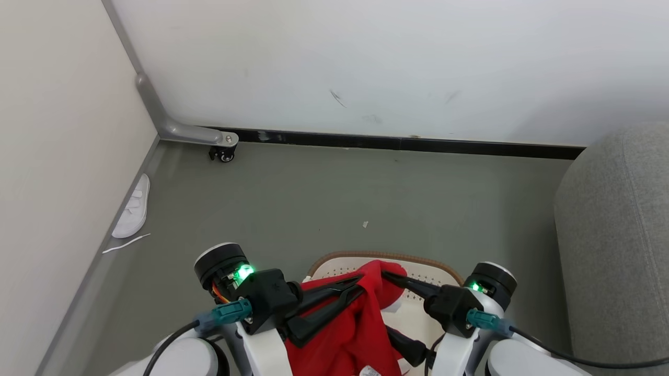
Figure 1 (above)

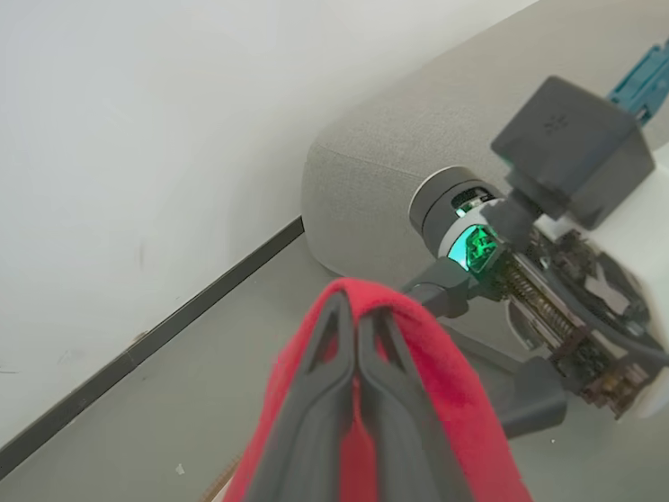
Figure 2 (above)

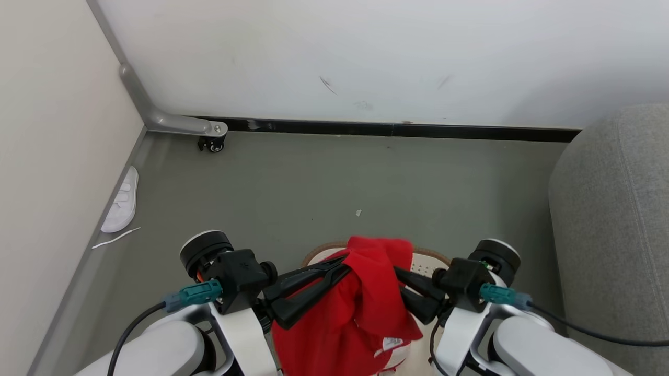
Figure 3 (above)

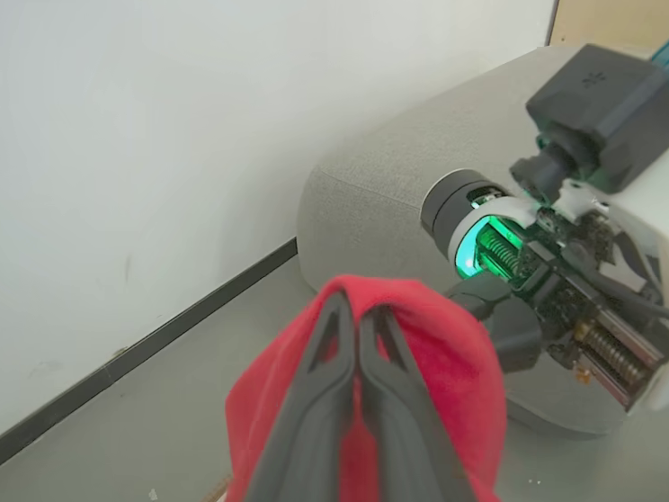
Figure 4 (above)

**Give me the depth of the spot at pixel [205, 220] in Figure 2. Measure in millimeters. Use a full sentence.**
Looking through the camera, the spot at pixel [205, 220] in Figure 2 is about 834 millimeters away.

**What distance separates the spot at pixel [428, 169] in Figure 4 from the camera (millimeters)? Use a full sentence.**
Seen from the camera, the spot at pixel [428, 169] in Figure 4 lies at a depth of 603 millimeters.

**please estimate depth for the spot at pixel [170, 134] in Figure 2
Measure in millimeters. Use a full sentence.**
The distance between the camera and the spot at pixel [170, 134] in Figure 2 comes out to 718 millimeters.

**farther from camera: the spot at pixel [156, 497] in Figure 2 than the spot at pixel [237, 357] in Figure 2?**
no

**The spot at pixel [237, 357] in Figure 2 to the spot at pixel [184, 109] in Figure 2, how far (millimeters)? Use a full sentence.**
The 3D distance between the spot at pixel [237, 357] in Figure 2 and the spot at pixel [184, 109] in Figure 2 comes to 435 millimeters.

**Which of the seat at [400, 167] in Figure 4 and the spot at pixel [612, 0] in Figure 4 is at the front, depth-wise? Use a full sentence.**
Out of the seat at [400, 167] in Figure 4 and the spot at pixel [612, 0] in Figure 4, closest to the camera is the seat at [400, 167] in Figure 4.

